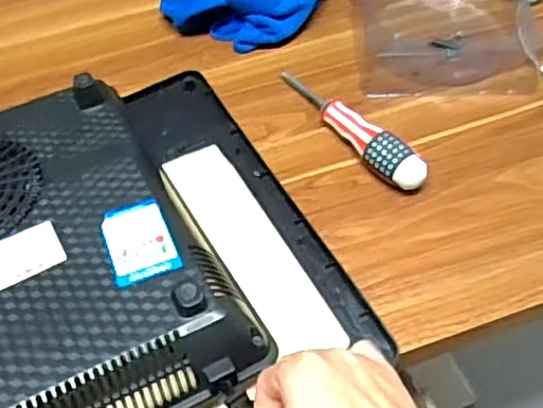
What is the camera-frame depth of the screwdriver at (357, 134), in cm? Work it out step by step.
Edges: (286, 72), (419, 188)
True size across the line of sight ≈ 16.1 cm
Size in pixels = √((419 - 286)² + (188 - 72)²) = 176 px
Focal length ≈ 660 px
Depth = focal length × true size / size in pixels = 660 × 16.1 / 176 = 60.4 cm
